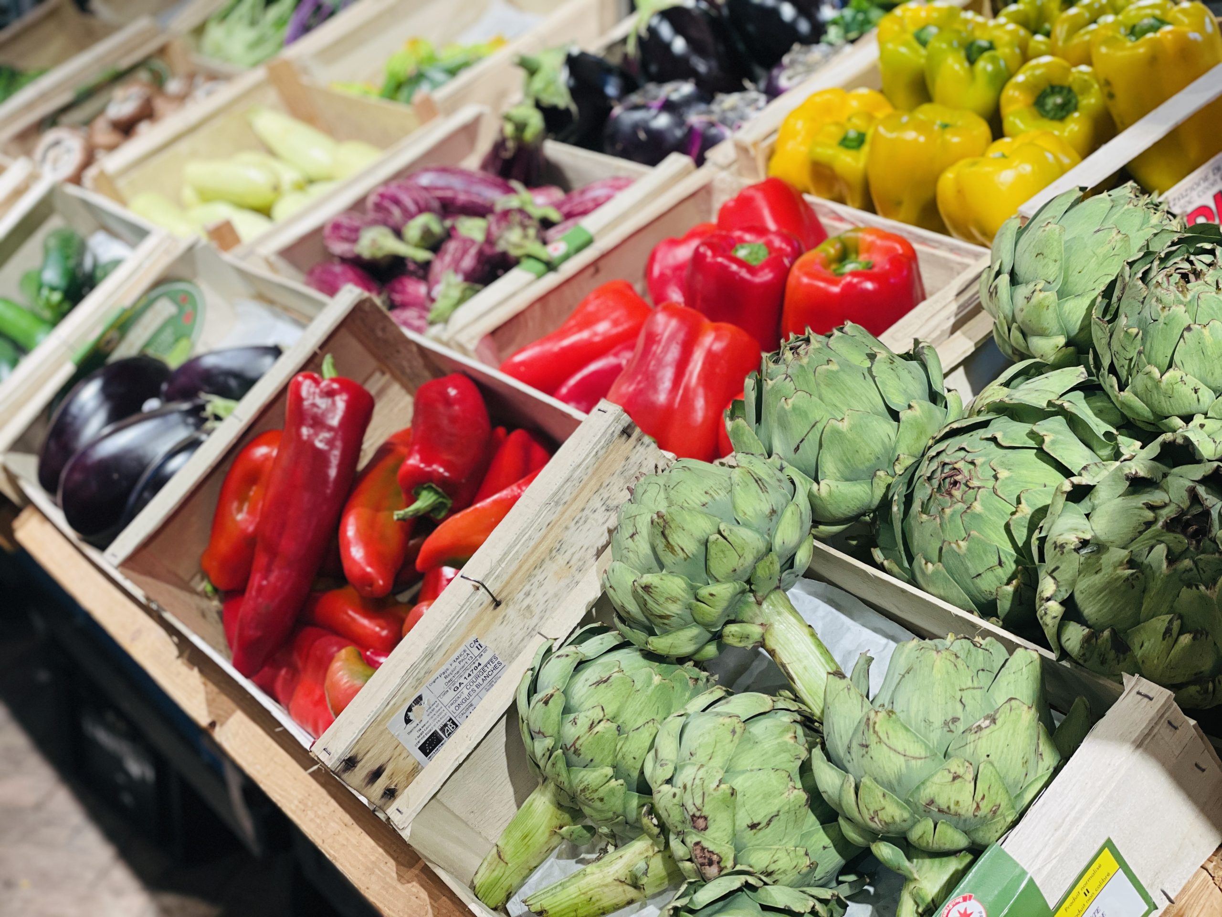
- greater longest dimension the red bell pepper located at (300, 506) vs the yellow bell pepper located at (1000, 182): red bell pepper
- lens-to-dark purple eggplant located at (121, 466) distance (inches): 43.3
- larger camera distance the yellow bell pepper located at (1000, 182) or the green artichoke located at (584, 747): yellow bell pepper
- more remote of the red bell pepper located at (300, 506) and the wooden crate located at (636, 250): wooden crate
